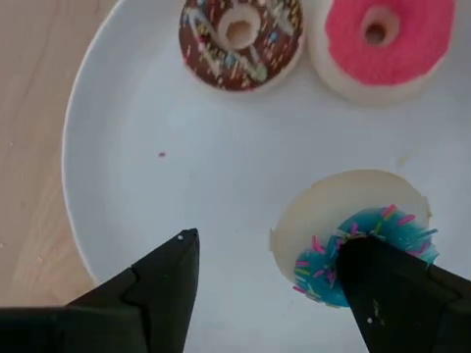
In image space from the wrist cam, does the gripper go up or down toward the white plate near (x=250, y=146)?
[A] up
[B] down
A
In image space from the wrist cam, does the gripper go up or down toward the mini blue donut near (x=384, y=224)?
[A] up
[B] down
A
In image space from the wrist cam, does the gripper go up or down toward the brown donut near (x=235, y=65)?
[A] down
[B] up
B
